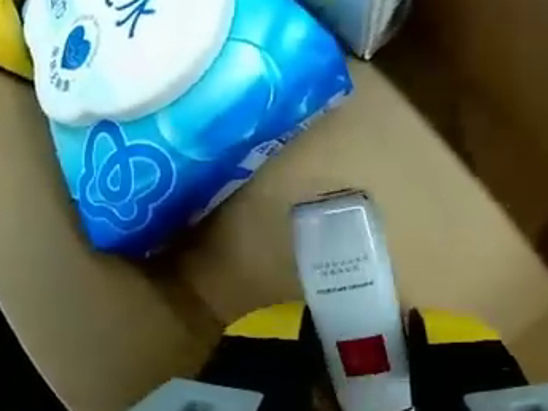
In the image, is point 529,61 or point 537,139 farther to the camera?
point 537,139

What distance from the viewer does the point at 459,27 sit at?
9.1 cm

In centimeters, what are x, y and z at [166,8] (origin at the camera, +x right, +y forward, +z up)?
(-3.2, 7.6, 5.0)

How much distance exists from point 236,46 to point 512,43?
0.082 metres

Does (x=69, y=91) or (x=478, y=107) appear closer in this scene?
(x=69, y=91)

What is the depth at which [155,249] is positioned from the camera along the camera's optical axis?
0.117 m

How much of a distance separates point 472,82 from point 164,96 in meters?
0.116

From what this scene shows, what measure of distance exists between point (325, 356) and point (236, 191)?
7.2 cm

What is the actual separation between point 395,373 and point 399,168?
7.8cm

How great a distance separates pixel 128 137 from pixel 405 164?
3.97 inches

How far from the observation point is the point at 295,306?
104mm

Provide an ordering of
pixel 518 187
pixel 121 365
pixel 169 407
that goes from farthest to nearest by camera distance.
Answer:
pixel 518 187
pixel 121 365
pixel 169 407

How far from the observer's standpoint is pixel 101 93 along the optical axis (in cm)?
8.3

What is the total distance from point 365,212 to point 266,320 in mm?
43

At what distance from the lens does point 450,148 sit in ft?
0.396

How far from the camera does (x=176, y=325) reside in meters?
0.116

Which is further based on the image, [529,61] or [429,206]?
[429,206]

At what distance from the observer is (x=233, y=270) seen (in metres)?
0.140

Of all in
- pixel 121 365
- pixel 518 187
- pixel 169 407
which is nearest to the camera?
pixel 169 407

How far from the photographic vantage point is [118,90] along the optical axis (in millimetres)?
81

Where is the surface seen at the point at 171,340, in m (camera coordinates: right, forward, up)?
(-0.038, 0.109, -0.047)

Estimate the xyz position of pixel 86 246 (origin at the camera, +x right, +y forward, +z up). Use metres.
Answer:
(-0.067, 0.105, -0.016)

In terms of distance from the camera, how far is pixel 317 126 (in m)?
0.131
